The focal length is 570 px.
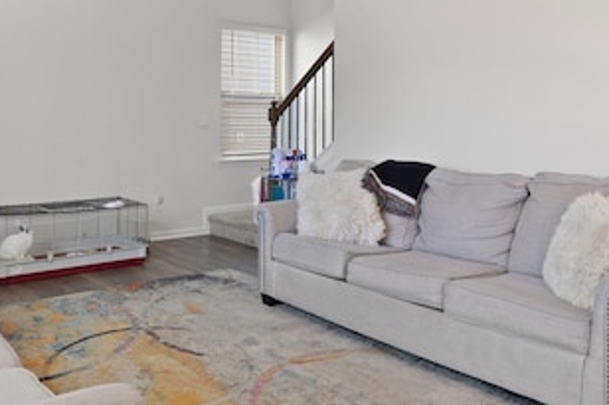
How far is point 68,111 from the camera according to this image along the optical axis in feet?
15.4

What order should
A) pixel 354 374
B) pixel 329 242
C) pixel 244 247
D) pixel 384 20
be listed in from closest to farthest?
1. pixel 354 374
2. pixel 329 242
3. pixel 384 20
4. pixel 244 247

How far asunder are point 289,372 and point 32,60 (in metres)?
3.42

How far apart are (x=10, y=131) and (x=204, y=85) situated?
6.57 ft

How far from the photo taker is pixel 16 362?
1.74m

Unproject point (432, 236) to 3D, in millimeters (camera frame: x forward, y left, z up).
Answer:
(3388, -682, -169)

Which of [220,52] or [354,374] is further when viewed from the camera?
[220,52]

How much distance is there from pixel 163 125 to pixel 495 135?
308 centimetres

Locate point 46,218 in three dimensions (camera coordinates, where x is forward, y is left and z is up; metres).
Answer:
(4.59, 2.21, -0.14)

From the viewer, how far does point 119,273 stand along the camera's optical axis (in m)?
4.24

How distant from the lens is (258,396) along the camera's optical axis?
2.48m

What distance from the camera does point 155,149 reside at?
5353mm

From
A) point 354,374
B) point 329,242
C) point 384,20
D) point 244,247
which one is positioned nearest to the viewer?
point 354,374

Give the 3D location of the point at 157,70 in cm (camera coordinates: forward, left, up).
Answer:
(526, 145, 129)

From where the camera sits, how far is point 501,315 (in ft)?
8.52

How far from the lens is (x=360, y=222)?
3.43 meters

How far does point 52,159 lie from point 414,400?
11.7 feet

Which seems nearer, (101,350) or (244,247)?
(101,350)

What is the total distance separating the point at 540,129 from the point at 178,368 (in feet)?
7.84

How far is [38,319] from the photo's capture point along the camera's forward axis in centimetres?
320

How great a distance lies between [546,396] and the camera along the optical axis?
8.22ft

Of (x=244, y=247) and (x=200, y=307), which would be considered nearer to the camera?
(x=200, y=307)

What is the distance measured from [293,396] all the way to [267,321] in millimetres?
903
